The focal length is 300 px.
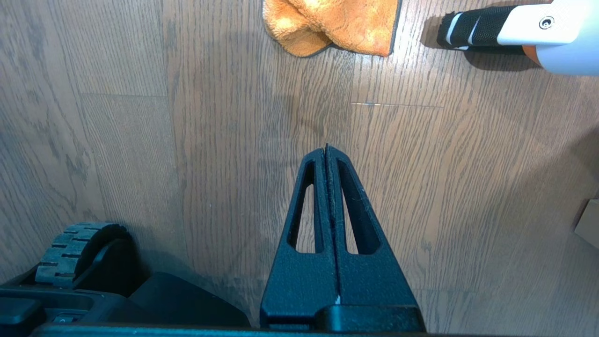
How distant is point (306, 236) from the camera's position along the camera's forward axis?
0.463 metres

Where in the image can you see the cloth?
[337,25]
